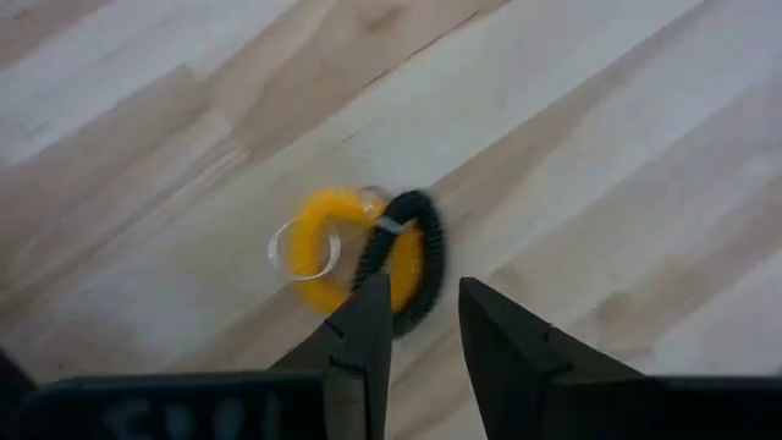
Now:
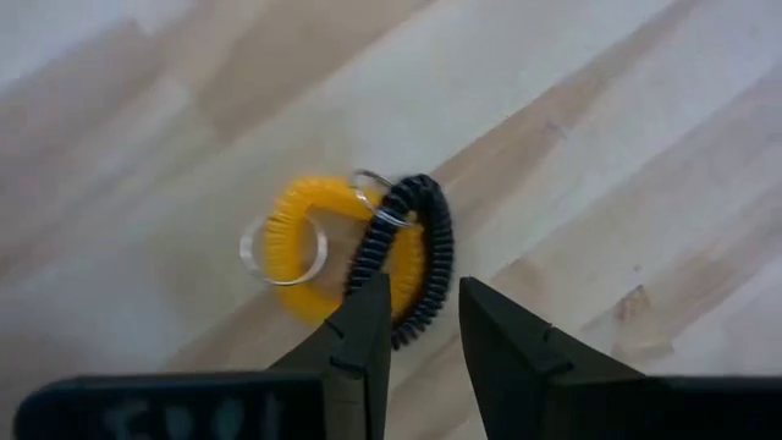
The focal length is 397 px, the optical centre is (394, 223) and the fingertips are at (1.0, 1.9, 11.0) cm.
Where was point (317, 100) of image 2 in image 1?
[332, 127]
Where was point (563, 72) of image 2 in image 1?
[550, 98]
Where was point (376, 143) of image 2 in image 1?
[382, 162]
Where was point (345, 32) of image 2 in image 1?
[357, 70]
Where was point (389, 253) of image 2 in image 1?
[389, 256]
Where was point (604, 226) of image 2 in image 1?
[586, 234]
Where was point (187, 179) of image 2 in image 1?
[225, 192]
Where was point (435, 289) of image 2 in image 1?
[431, 287]
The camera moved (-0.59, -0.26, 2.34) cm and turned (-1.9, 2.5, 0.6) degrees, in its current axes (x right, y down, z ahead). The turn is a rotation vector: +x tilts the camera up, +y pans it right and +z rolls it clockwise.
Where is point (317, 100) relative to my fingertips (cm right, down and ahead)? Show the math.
Match in image 1: (332, 127)
Lens distortion: small
Without the rotation = (332, 127) rotated by (1.9, -2.5, -0.6) degrees = (312, 113)
Disparity in y = 113 - 100 = 13 px
Pixels from centre = 113 - 223 = -110 px
Depth = (focal length * move down - pixels from centre * move ahead) / disparity = (397 * (-0.26) - (-110) * 2.34) / 13 = (-103.22 - (-257.4)) / 13 = 154.18 / 13 = 11.9 cm
Right of the camera = (x - centre x) * depth / focal length = (317 - 394) * 11.9 / 397 = -2.3 cm
Down from the camera = (y - centre y) * depth / focal length = (100 - 223) * 11.9 / 397 = -3.7 cm
From the fingertips = (right, down, depth) - fingertips = (-2.3, -3.7, 11.9) - (1.0, 1.9, 11.0) = (-3.3, -5.6, 0.9) cm
Between the fingers? no
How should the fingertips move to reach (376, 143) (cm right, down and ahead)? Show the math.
Match in image 1: (382, 162)
Lens distortion: small
Without the rotation = (382, 162) rotated by (1.9, -2.5, -0.6) degrees = (364, 149)
Disparity in x = 364 - 376 = -12 px
Pixels from centre = 364 - 394 = -30 px
Depth = (focal length * move right - pixels from centre * move ahead) / disparity = (397 * (-0.59) - (-30) * 2.34) / (-12) = (-234.23 - (-70.2)) / (-12) = -164.03 / (-12) = 13.7 cm
Right of the camera = (x - centre x) * depth / focal length = (376 - 394) * 13.7 / 397 = -0.6 cm
Down from the camera = (y - centre y) * depth / focal length = (143 - 223) * 13.7 / 397 = -2.8 cm
From the fingertips = (right, down, depth) - fingertips = (-0.6, -2.8, 13.7) - (1.0, 1.9, 11.0) = (-1.6, -4.7, 2.7) cm
Between the fingers? no
